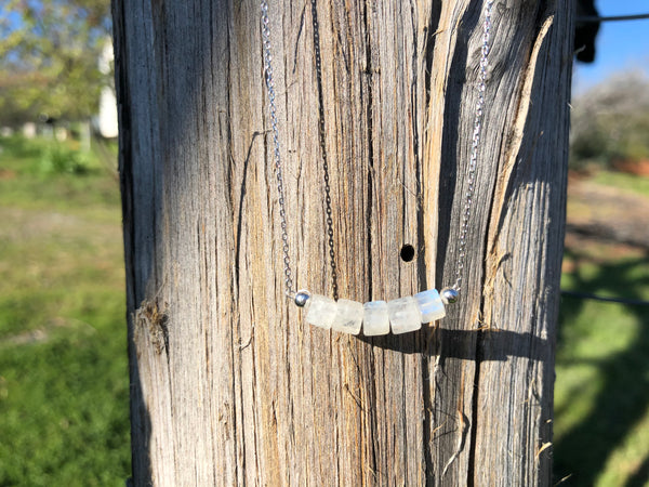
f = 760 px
Estimate how far from the lens the beaded bar pendant is. 183 millimeters
What's the distance from my viewpoint to pixel (161, 351)? 205 millimeters
Distance of pixel (191, 310) from the lens? 198 millimeters
Next, the distance between pixel (191, 310) and the beaded bar pendant located at (375, 313). 49 millimeters
